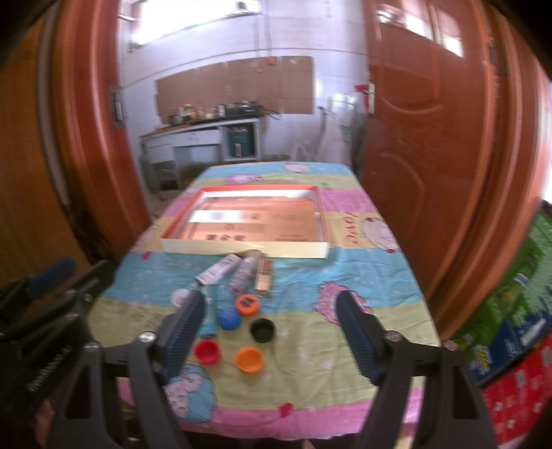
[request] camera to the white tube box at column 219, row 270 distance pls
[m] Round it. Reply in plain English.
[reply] Around 0.3 metres.
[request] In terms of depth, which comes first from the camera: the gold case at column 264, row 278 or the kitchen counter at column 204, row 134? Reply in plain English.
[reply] Looks like the gold case.
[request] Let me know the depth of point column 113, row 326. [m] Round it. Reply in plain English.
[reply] Approximately 0.2 metres.
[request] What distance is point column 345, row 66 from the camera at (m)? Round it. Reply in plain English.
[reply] Looks like 1.6 metres.
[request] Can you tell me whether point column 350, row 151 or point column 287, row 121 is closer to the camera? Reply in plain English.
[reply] The nearer one is point column 350, row 151.
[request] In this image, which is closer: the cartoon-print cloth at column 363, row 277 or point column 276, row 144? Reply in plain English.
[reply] the cartoon-print cloth at column 363, row 277
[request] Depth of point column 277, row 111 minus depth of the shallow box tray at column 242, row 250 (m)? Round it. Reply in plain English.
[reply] It's 1.6 metres farther away.
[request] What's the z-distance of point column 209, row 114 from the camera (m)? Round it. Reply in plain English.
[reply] Roughly 1.9 metres.
